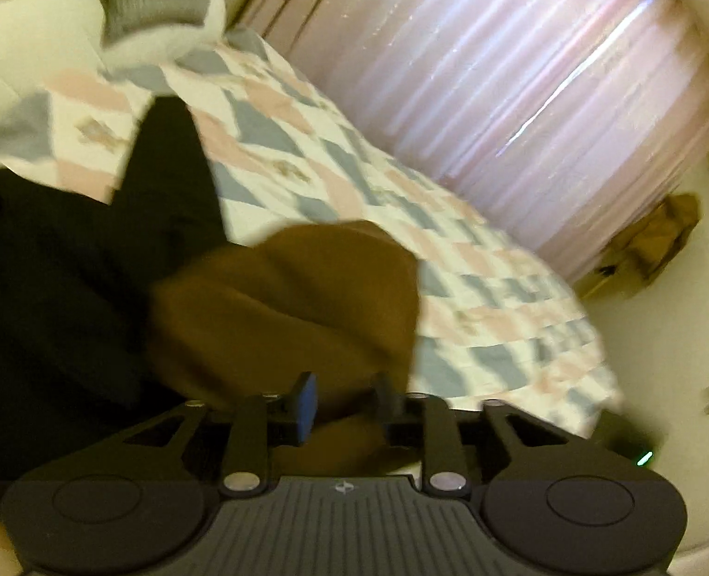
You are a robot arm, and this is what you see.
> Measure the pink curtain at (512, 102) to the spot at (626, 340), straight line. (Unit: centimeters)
176.6 cm
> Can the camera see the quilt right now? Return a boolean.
true
